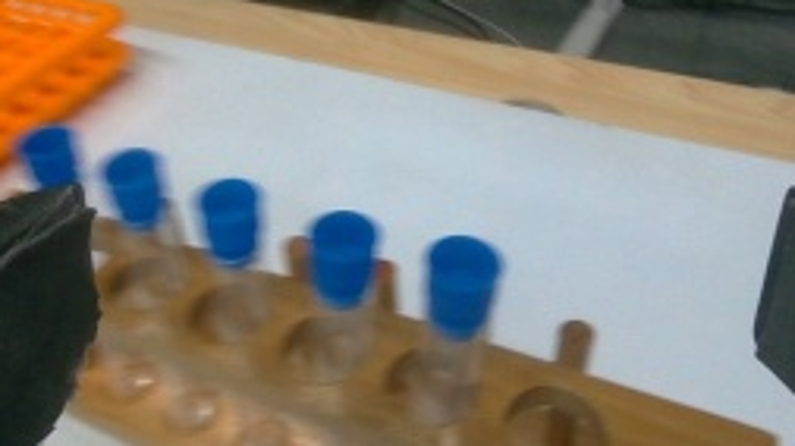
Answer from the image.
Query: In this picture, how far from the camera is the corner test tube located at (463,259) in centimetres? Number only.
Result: 14.6
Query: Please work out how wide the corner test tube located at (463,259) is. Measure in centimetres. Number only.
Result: 1.3
